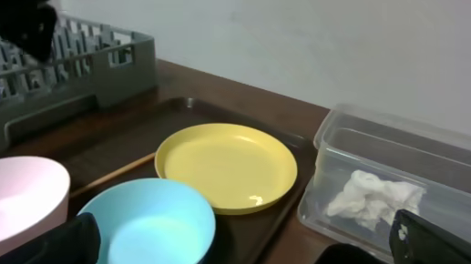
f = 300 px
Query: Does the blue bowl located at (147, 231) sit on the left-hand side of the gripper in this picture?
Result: yes
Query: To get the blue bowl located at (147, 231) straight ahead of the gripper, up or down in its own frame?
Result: down
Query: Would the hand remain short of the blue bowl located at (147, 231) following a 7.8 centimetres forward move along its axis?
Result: yes
